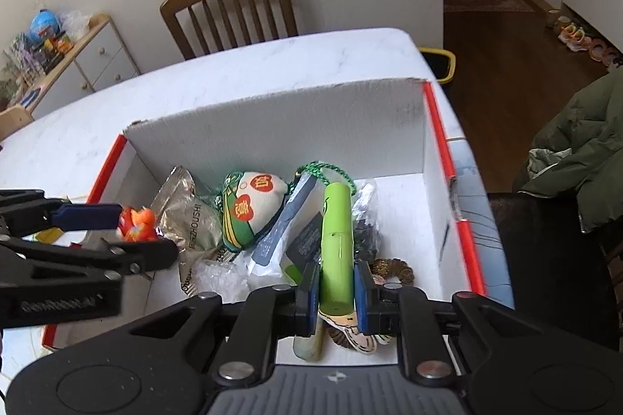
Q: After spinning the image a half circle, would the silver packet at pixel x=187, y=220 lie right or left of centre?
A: Right
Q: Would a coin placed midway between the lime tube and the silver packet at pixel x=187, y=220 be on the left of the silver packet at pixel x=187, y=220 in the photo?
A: No
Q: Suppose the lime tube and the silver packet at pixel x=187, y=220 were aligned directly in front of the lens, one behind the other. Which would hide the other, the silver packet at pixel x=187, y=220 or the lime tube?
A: The lime tube
